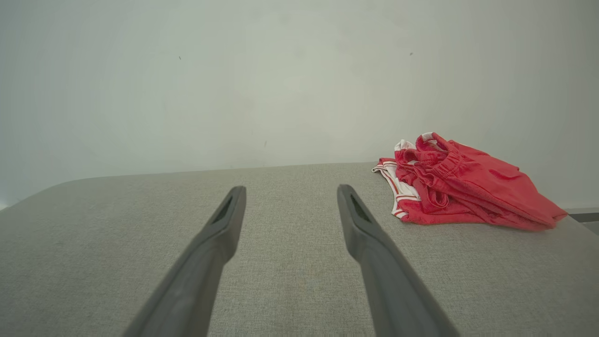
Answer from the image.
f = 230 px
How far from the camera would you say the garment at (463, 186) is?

27.8 centimeters

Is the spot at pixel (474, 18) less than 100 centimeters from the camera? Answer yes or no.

yes

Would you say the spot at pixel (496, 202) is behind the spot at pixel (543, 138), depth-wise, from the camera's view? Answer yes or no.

no

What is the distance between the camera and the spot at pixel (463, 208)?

28.8 centimeters

